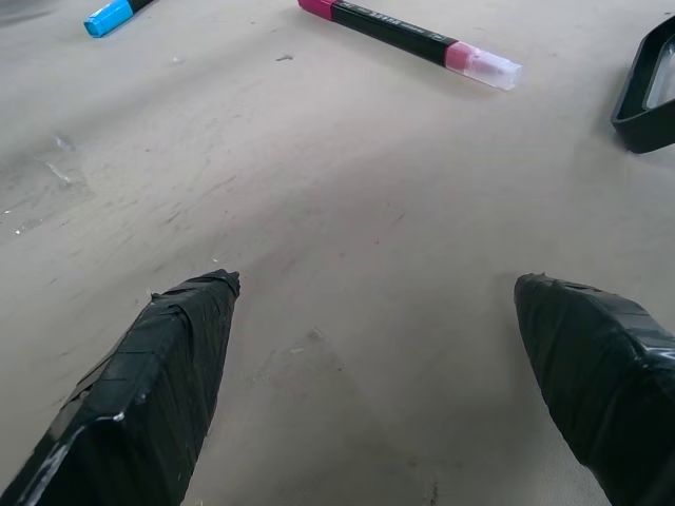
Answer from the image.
Point <242, 156> or point <284, 78>: which one is farther away from the camera?
point <284, 78>
depth from camera for point <492, 135>
Answer in millimetres.
153
What depth would a depth sensor at the camera report for point <557, 164>, in millimetres?
141
